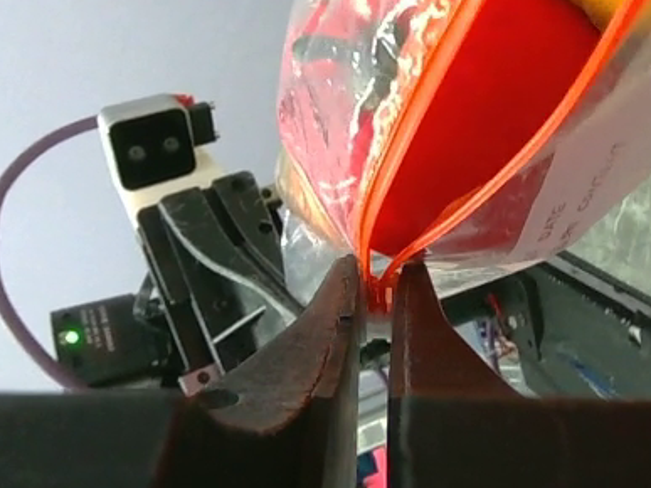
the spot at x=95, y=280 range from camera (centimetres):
80.3
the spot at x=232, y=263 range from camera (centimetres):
31.1
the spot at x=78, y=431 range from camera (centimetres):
3.5
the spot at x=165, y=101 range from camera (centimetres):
36.0
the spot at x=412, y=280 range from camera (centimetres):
12.5
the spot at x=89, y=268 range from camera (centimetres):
79.8
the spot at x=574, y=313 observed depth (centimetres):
42.4
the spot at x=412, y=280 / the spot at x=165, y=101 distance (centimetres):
26.9
